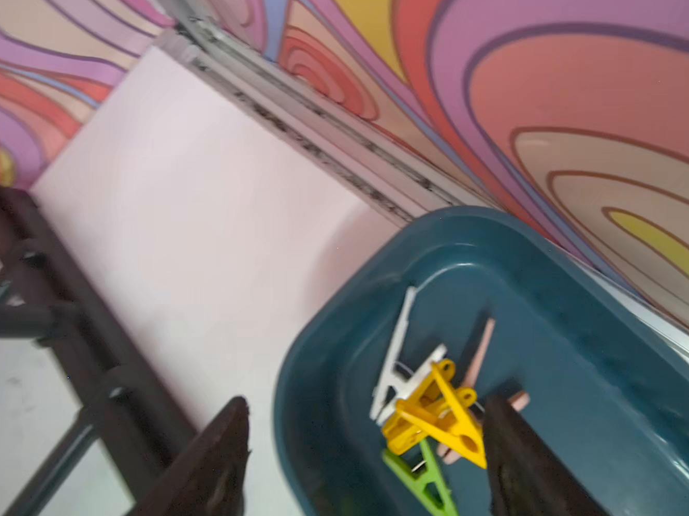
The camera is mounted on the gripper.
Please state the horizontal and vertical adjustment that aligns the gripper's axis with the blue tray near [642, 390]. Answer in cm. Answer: Right by 13 centimeters, down by 7 centimeters.
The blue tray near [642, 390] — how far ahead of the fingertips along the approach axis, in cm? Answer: 6 centimeters.
